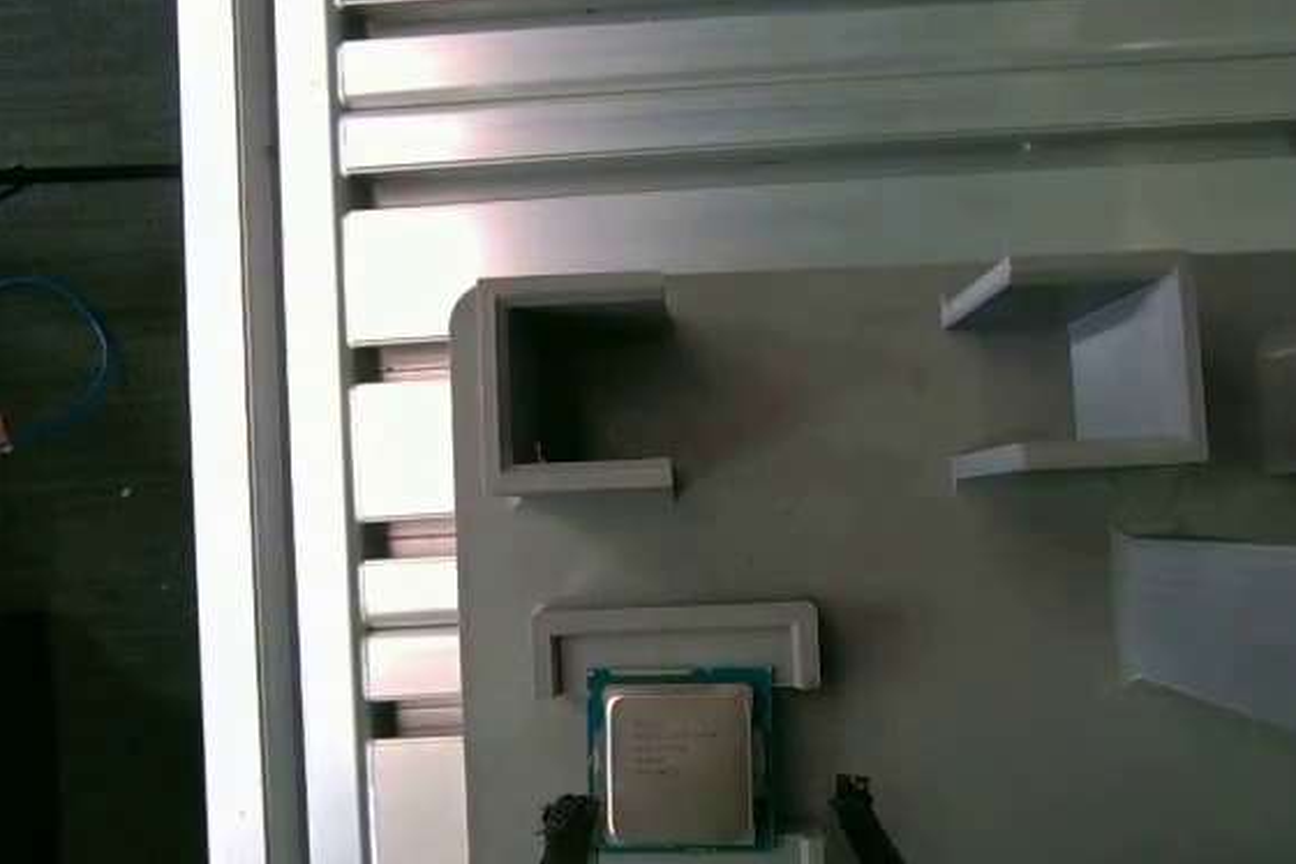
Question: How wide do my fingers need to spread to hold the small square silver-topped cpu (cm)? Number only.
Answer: 3.0

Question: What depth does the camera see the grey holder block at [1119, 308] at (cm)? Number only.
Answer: 17.6

